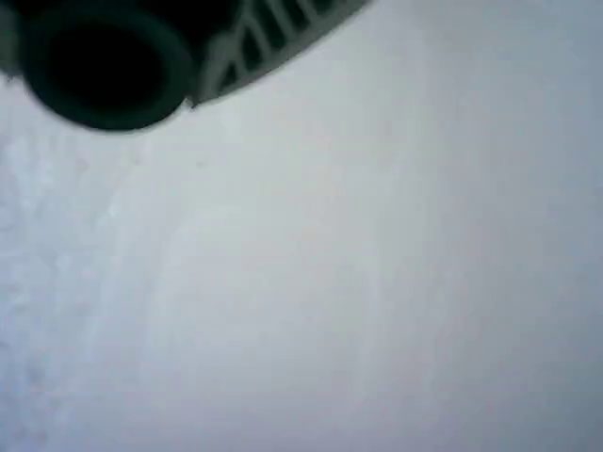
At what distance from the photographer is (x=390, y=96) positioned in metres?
0.23

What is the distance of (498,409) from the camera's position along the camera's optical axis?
0.27 meters

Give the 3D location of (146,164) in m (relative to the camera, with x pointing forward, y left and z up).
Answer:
(0.245, 0.085, 0.031)

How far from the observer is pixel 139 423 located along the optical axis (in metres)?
0.29

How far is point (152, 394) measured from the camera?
0.936ft

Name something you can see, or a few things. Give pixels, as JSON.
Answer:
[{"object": "sleeve", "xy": [104, 63]}]

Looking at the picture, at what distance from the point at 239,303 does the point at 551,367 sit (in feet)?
0.65

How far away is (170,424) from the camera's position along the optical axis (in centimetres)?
29.0

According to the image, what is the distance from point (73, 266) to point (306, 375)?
0.16 m

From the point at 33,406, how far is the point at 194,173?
20.3 centimetres

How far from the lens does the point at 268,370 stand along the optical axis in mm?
276

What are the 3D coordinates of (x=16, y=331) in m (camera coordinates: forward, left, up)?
(0.278, 0.182, -0.073)

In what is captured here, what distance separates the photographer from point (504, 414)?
275mm

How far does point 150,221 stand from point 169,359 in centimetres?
9.2

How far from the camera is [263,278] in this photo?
260 millimetres
